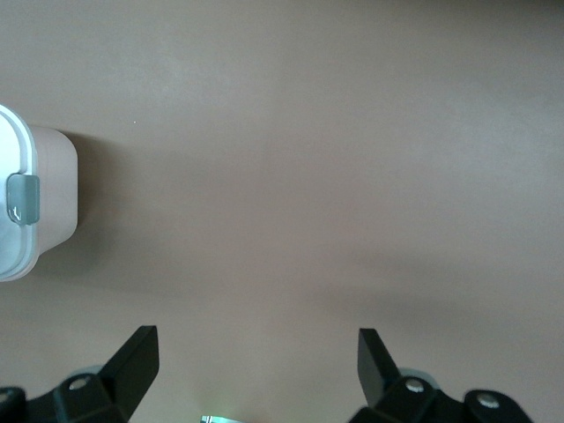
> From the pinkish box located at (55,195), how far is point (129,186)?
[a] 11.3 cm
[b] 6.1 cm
a
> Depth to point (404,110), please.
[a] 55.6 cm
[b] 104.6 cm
a
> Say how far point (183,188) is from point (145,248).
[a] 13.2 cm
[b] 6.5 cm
a
